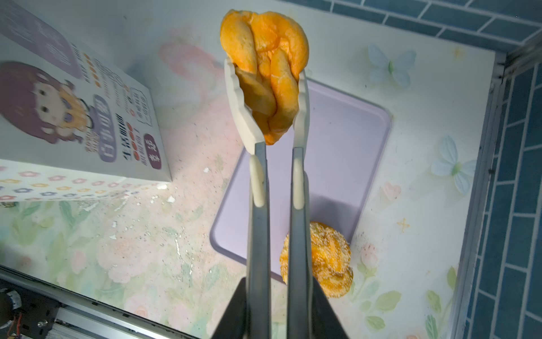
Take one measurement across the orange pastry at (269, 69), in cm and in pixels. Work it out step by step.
Physical size ~ 5.2 cm
Opposite edges: (239, 82), (308, 54)
Size in the image = sqrt((308 - 239)**2 + (82 - 54)**2) = 74 px
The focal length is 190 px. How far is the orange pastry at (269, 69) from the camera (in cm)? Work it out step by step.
Depth = focal length * physical size / size in the image = 190 * 5.2 / 74 = 13.4 cm
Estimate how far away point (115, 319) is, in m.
0.390
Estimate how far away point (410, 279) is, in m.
0.377
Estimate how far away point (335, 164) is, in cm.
40.2
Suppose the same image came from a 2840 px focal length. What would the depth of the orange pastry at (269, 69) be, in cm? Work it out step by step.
Depth = focal length * physical size / size in the image = 2840 * 5.2 / 74 = 199.6 cm
